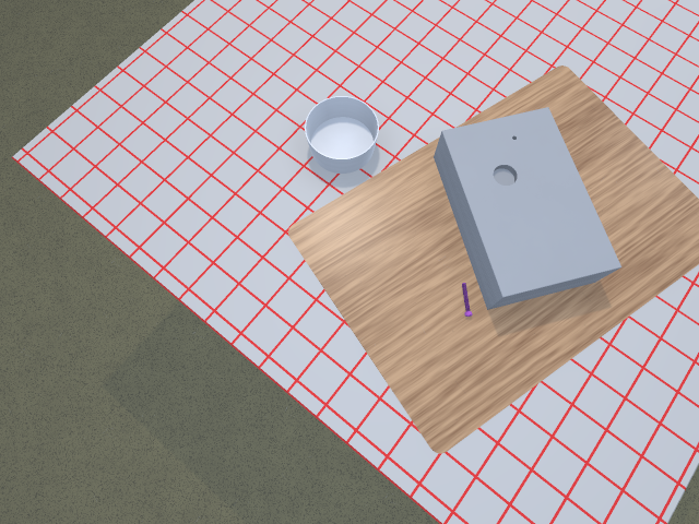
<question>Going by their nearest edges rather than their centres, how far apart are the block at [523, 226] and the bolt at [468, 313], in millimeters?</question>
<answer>14</answer>
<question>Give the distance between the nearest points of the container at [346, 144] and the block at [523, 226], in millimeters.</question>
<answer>69</answer>
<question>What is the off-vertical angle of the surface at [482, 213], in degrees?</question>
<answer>90</answer>
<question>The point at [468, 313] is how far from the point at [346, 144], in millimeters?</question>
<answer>247</answer>
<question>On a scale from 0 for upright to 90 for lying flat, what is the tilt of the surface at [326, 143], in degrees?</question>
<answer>90</answer>
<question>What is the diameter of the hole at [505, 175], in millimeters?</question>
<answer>25</answer>
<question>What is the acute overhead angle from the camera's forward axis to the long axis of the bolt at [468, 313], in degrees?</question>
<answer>4</answer>
